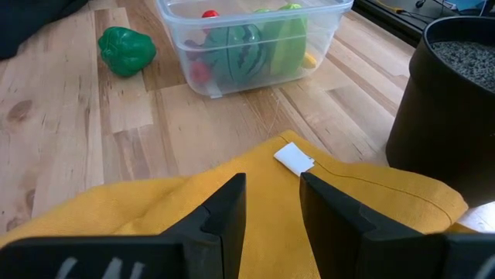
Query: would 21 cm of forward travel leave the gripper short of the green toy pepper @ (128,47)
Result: no
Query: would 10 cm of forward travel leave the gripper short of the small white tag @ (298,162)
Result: no
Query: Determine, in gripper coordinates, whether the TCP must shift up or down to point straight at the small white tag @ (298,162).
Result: down
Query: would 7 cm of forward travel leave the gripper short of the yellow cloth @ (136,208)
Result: no
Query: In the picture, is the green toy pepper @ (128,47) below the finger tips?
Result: no
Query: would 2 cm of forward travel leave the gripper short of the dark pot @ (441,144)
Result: yes
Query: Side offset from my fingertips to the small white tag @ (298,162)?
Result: right: 2.4 cm
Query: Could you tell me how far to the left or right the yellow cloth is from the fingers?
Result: left: 8.2 cm
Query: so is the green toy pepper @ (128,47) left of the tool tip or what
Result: yes
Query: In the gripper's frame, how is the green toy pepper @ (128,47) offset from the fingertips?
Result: left: 13.1 cm, up: 5.4 cm and forward: 16.7 cm
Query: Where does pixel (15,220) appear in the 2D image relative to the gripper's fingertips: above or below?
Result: below
